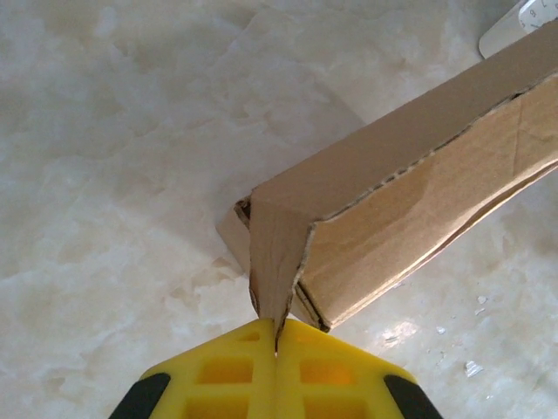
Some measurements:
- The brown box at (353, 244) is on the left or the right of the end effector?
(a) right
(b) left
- a
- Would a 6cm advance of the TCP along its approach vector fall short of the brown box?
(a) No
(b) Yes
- a
